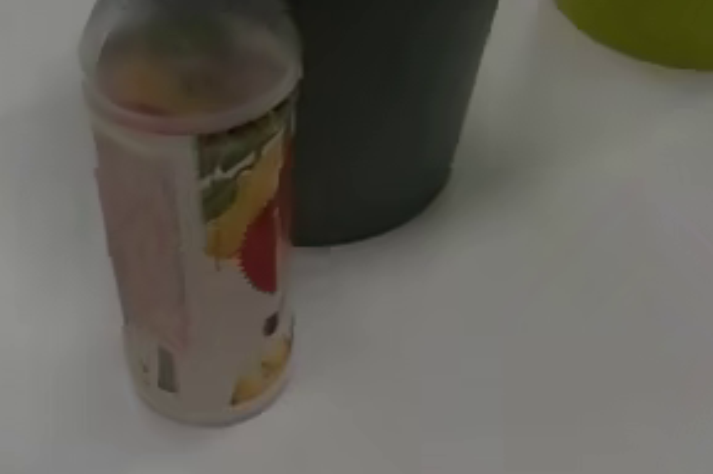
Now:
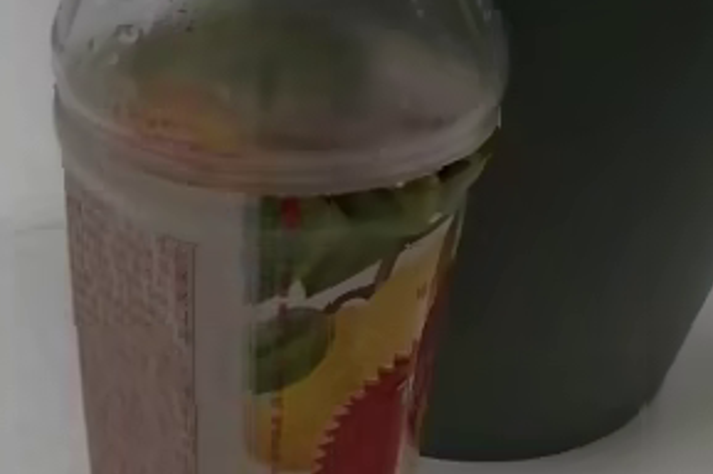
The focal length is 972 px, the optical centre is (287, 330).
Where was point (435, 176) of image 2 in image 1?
[272, 111]
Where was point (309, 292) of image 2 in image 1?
[224, 171]
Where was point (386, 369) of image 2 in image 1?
[266, 203]
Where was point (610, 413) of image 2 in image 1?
[411, 202]
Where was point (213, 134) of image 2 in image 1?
[171, 110]
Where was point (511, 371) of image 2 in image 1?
[343, 186]
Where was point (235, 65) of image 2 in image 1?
[177, 79]
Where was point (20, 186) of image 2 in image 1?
out of view
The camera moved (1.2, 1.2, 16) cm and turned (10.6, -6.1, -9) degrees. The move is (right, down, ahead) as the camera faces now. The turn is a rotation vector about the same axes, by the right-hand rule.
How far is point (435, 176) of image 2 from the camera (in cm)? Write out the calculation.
In image 1: (272, 111)
Lens distortion: small
Without the rotation = (272, 111) rotated by (-10.6, 6.1, 9) degrees = (395, 302)
Disparity in y = 302 - 176 = 126 px
Pixels from centre = 302 - 330 = -28 px
Depth = (focal length * move down - pixels from centre * move ahead) / disparity = (972 * 1.2 - (-28) * 16) / 126 = (1166.4 - (-448)) / 126 = 1614.4 / 126 = 12.8 cm
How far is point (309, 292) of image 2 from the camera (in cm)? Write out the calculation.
In image 1: (224, 171)
Lens distortion: small
Without the rotation = (224, 171) rotated by (-10.6, 6.1, 9) degrees = (339, 352)
Disparity in y = 352 - 292 = 60 px
Pixels from centre = 352 - 330 = 22 px
Depth = (focal length * move down - pixels from centre * move ahead) / disparity = (972 * 1.2 - 22 * 16) / 60 = (1166.4 - 352) / 60 = 814.4 / 60 = 13.6 cm
